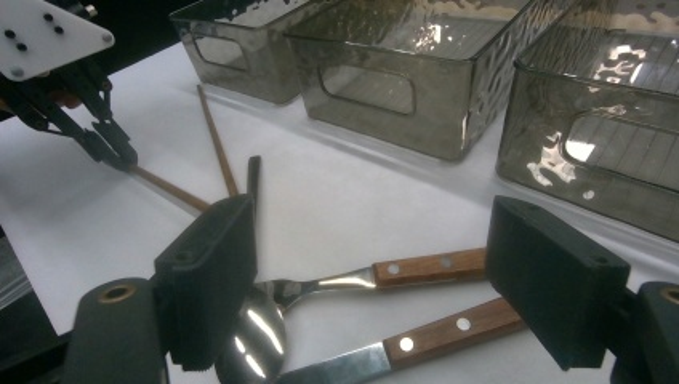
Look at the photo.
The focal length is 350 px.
the point at column 362, row 114 camera range: 10.7 in
the point at column 234, row 272 camera range: 3.2 in
the point at column 162, row 293 camera range: 2.6 in
the point at column 393, row 191 camera range: 9.4 in
